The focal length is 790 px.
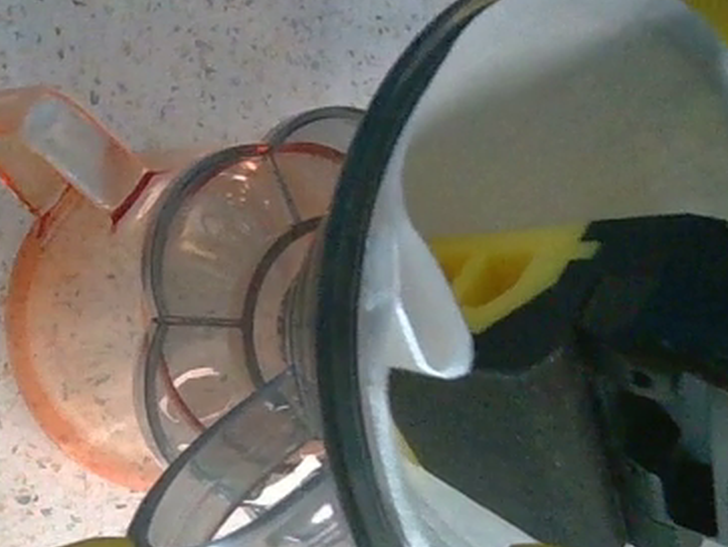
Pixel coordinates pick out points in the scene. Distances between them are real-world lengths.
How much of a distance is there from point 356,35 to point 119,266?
130 mm

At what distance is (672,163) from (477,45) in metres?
0.046

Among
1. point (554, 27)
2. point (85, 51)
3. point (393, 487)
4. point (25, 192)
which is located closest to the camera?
point (393, 487)

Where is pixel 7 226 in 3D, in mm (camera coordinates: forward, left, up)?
(222, 104, 14)

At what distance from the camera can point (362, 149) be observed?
0.091 m

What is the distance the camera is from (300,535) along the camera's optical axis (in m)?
0.102

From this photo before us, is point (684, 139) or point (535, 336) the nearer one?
point (535, 336)

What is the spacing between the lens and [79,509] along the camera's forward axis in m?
0.225

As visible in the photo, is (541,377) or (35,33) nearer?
(541,377)

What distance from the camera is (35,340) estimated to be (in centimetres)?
22.2

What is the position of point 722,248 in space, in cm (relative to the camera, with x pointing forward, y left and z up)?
(9.0, -4.0, 0.3)

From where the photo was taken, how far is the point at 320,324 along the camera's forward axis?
8.6 cm

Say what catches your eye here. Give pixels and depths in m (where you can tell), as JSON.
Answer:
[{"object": "white coffee filter", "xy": [570, 97], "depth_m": 0.120}, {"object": "clear fluted cone", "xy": [230, 278]}]

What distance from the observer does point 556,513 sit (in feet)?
0.363

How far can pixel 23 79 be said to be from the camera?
228mm

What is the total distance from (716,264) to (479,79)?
3.9 centimetres

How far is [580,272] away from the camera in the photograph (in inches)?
3.89

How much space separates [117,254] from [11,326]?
3.9 cm
